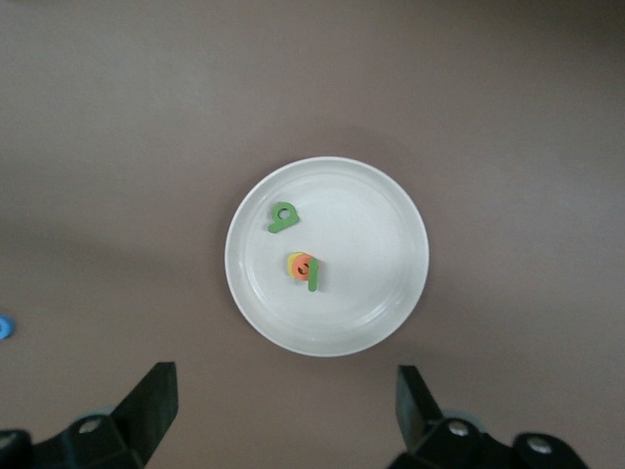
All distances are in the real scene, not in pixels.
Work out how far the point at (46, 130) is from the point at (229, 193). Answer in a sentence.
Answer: The point at (46, 130) and the point at (229, 193) sit about 19.0 cm from each other.
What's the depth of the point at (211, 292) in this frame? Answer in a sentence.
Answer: Seen from the camera, the point at (211, 292) lies at a depth of 39.7 cm.
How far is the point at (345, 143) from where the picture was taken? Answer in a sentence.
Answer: The point at (345, 143) lies at roughly 37.8 cm from the camera.
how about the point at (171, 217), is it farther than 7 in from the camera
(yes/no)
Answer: Yes.
